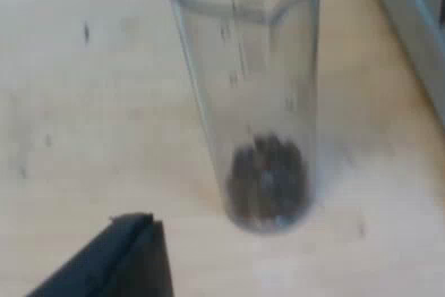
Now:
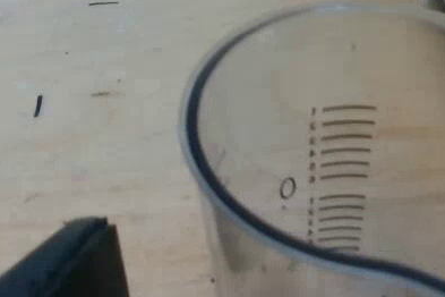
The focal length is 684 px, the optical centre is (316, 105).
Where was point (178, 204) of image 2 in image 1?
[180, 86]
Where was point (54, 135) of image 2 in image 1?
[99, 52]
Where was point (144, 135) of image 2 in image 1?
[156, 49]
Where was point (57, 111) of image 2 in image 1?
[99, 37]
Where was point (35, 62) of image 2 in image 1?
[82, 11]
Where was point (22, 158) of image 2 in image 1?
[80, 66]
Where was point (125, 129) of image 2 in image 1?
[144, 47]
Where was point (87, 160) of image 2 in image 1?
[121, 65]
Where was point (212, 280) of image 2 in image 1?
[202, 123]
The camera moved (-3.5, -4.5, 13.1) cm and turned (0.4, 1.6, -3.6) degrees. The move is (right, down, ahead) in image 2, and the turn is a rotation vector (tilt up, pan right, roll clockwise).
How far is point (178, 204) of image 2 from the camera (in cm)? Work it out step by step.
Match in image 1: (180, 86)
Lens distortion: small
Without the rotation = (180, 86) rotated by (-0.4, -1.6, 3.6) degrees = (161, 82)
Parallax in y = 82 - 204 = -122 px
Pixels from centre = 82 - 105 = -23 px
Depth = (focal length · move down - pixels from centre · move ahead) / parallax = (684 · (-4.5) - (-23) · 13.1) / (-122) = (-3078 - (-301.3)) / (-122) = -2776.7 / (-122) = 22.8 cm
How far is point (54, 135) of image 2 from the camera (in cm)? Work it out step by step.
Match in image 1: (99, 52)
Lens distortion: small
Without the rotation = (99, 52) rotated by (-0.4, -1.6, 3.6) degrees = (82, 42)
Parallax in y = 42 - 135 = -93 px
Pixels from centre = 42 - 105 = -63 px
Depth = (focal length · move down - pixels from centre · move ahead) / parallax = (684 · (-4.5) - (-63) · 13.1) / (-93) = (-3078 - (-825.3)) / (-93) = -2252.7 / (-93) = 24.2 cm
